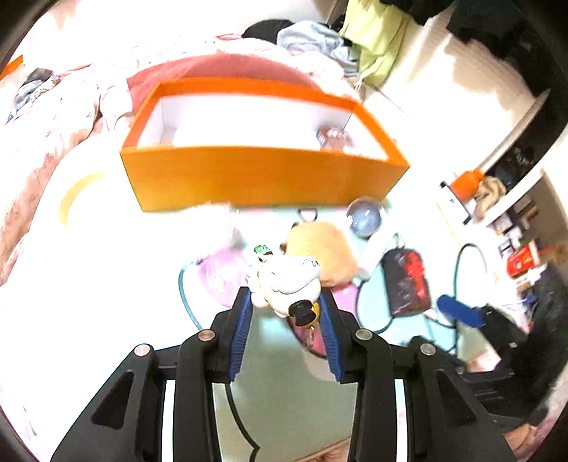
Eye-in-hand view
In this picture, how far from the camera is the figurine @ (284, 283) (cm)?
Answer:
~10.2 cm
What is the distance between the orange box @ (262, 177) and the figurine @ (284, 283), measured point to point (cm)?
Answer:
~8.7 cm
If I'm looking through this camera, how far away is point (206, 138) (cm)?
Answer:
~21.6 cm
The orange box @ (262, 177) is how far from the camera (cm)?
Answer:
~15.7 cm
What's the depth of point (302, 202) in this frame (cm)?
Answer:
~19.8 cm
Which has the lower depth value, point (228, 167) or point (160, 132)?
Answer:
point (228, 167)
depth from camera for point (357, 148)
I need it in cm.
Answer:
~24.6 cm
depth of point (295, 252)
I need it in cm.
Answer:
~14.2 cm
